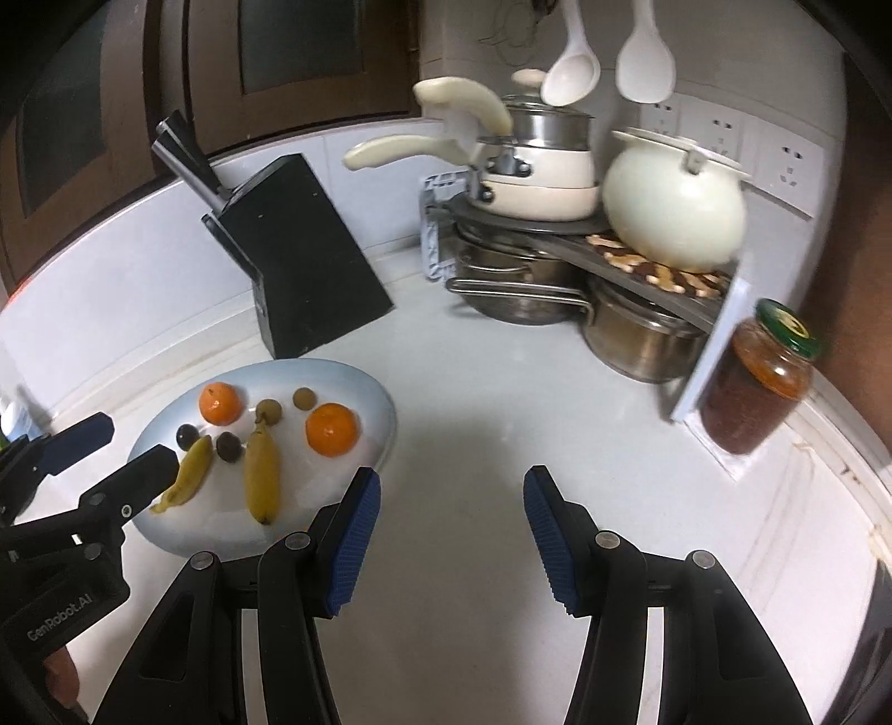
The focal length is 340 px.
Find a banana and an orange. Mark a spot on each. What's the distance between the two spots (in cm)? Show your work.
Banana: pixel (261, 452), depth ≈ 25.8 cm
Orange: pixel (333, 431), depth ≈ 26.6 cm
Offset in the image plane ≈ 6.9 cm
Depth offset = 26.6 − 25.8 = 0.8 cm
Straight-line distance = √(offset in the image plane² + depth offset²) = √(6.9² + 0.8²) = 6.9 cm
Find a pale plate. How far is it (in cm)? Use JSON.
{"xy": [215, 522], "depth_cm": 22.8}
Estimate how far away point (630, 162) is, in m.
0.242
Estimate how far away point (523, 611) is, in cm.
19.2
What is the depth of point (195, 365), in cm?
39.4
